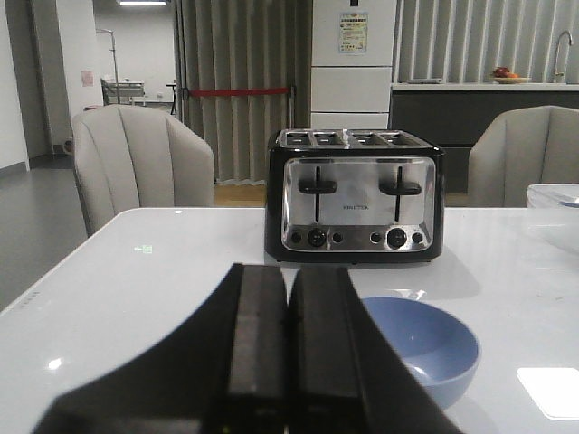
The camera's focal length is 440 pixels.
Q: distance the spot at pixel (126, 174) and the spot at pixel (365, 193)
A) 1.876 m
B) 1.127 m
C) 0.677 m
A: B) 1.127 m
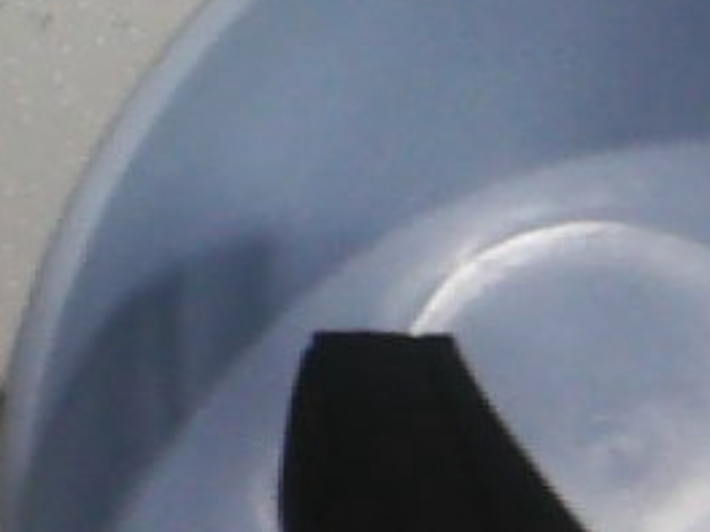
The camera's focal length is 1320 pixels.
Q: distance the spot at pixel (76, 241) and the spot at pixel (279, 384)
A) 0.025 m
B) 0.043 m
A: B) 0.043 m
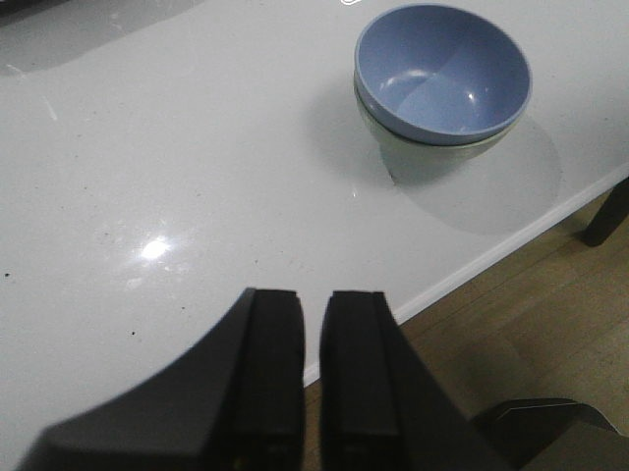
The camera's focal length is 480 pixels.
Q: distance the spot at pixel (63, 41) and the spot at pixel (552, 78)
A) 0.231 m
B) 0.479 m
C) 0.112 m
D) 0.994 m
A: B) 0.479 m
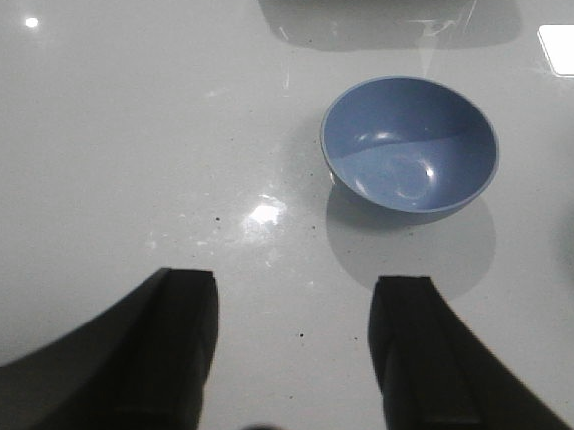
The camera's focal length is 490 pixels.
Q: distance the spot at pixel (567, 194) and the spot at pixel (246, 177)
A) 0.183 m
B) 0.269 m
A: B) 0.269 m
